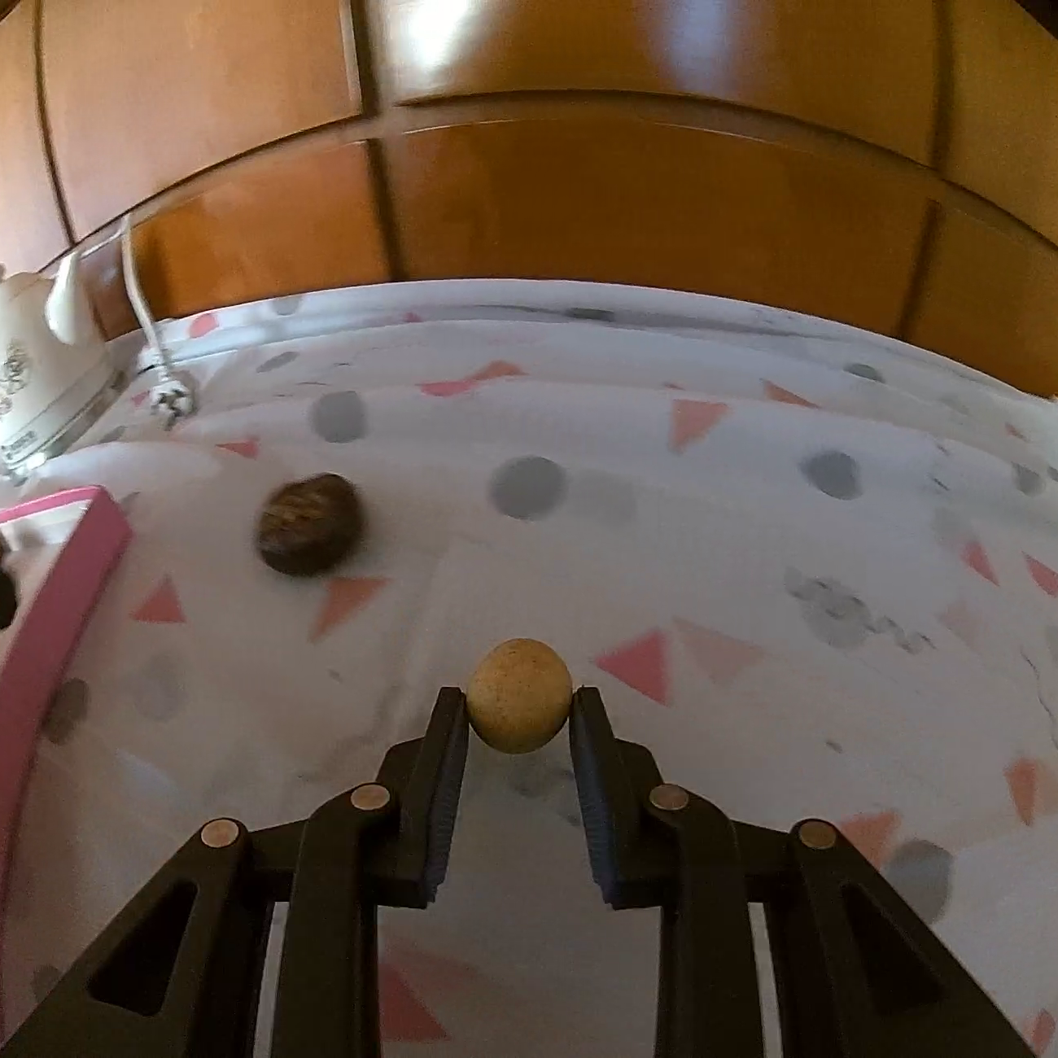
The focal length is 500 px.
In reality, the larger of the small tan round fruit seen at (x=521, y=688) and the dark round fruit seen at (x=313, y=523) is the dark round fruit.
toward the small tan round fruit seen at (x=521, y=688), the camera-relative depth direction for the dark round fruit seen at (x=313, y=523): closer
To place the small tan round fruit seen at (x=521, y=688) at the dark round fruit seen at (x=313, y=523), the robot would have to move it horizontally to the left in the image.
The vertical direction in the picture that takes the small tan round fruit seen at (x=521, y=688) to the dark round fruit seen at (x=313, y=523) is up.
